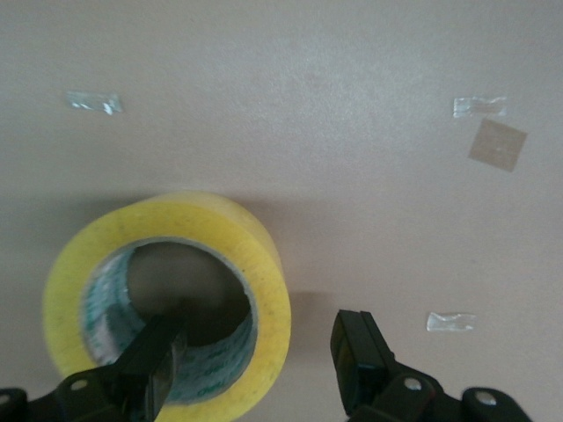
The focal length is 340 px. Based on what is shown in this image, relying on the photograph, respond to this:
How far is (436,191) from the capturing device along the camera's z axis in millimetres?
198

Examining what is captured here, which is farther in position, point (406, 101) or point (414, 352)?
point (414, 352)

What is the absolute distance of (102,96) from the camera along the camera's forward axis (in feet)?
0.581

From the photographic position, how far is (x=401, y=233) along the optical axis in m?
0.200

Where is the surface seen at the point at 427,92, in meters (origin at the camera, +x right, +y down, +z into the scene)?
(0.080, -0.067, 0.188)

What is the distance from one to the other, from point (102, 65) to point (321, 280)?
0.546 feet

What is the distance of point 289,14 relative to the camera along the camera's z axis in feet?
0.579

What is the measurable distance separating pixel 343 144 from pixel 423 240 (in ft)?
0.246

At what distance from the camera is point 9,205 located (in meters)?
0.182

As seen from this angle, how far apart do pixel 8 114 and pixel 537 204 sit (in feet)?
0.989

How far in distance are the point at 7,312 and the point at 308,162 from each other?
0.190m

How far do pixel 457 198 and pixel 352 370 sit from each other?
129mm

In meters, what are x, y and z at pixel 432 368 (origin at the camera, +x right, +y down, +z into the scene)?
(0.095, 0.100, 0.216)

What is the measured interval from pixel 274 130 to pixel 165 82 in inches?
2.44

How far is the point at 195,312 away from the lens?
19.8 cm

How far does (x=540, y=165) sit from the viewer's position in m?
0.199

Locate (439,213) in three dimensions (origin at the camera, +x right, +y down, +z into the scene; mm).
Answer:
(92, 0, 200)

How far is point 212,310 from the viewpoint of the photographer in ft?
0.650

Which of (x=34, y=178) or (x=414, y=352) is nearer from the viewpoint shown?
(x=34, y=178)

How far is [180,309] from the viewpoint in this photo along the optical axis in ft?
0.645
